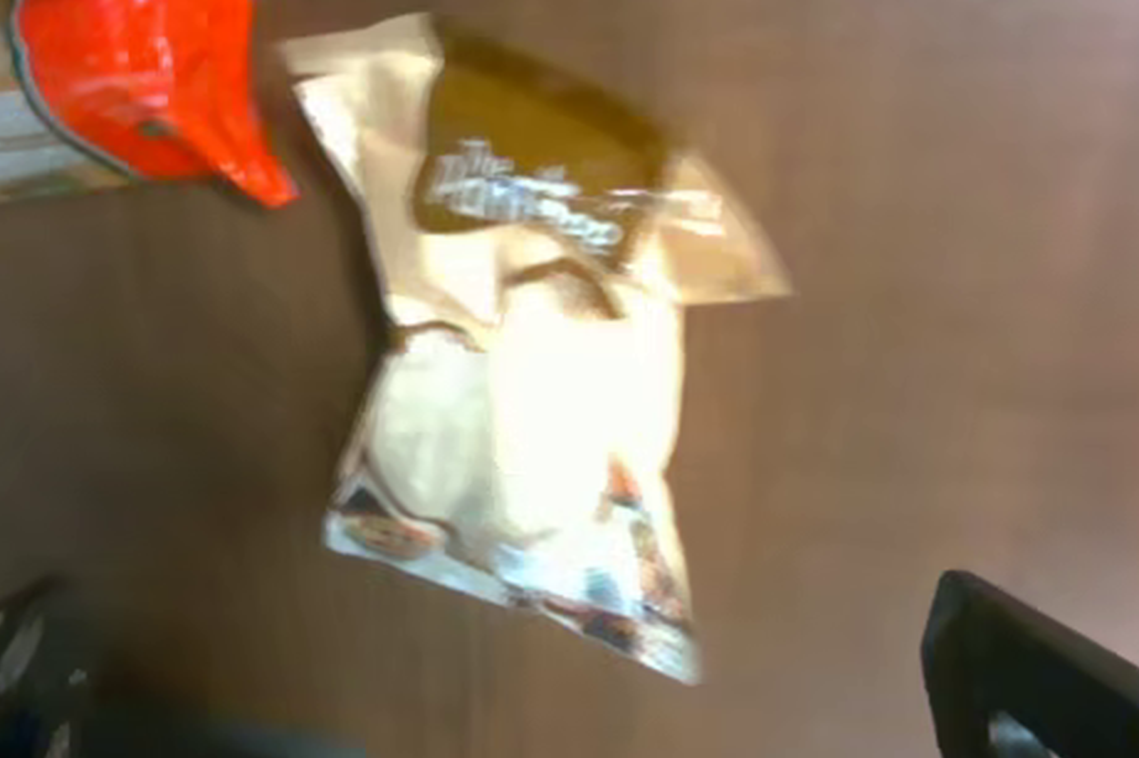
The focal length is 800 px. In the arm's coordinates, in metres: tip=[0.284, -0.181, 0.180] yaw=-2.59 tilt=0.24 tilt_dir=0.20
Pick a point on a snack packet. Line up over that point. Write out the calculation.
Snack packet: at (559, 225)
Going straight down, the gripper lands at: (629, 284)
Error right in the image ≈ -0.019 m
Error up in the image ≈ 0.017 m
Image right, in the arm's axes = (cos(yaw), sin(yaw)) = (cos(-2.59), sin(-2.59)) = (-0.852, -0.524)
Image up, in the arm's axes = (-sin(yaw), cos(yaw)) = (0.524, -0.852)
Move = error right × image right + error up × image up = -0.019 × (-0.852, -0.524) + 0.017 × (0.524, -0.852) = (0.025, -0.005) m
Target = tip + move = (0.284, -0.181) + (0.025, -0.005) = (0.309, -0.186) m
Length of the move = √(0.025² + (-0.005)²) = 0.025 m
Lined up before the move (within 0.02 m)? 0.025 ≥ 0.02, so no
